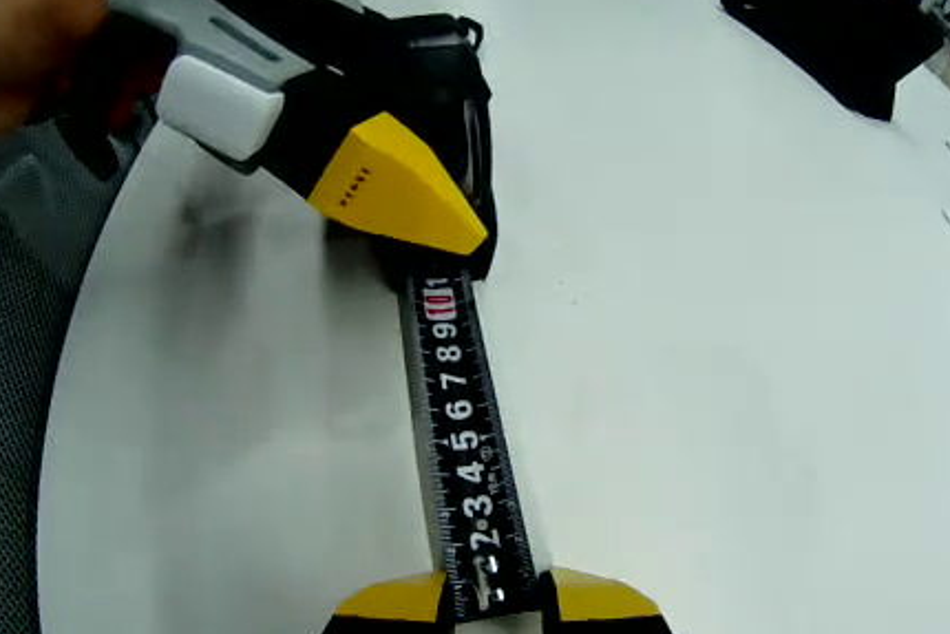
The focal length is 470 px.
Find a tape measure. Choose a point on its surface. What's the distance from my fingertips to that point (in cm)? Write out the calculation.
Where the fingertips would meet: pixel (497, 567), depth ≈ 12.5 cm
Tape measure: pixel (467, 473), depth ≈ 12.6 cm
Ahead = object depth − fingertip depth = 12.6 − 12.5 = 0.1 cm
Right of the fingertips ≈ -0.8 cm
Down from the fingertips ≈ -2.9 cm
Straight-line distance = √(ahead² + right² + down²) = √(0.1² + (-0.8)² + (-2.9)²) = 3.0 cm
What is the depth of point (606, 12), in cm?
32.9
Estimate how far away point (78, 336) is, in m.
0.167
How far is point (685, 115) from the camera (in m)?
0.239
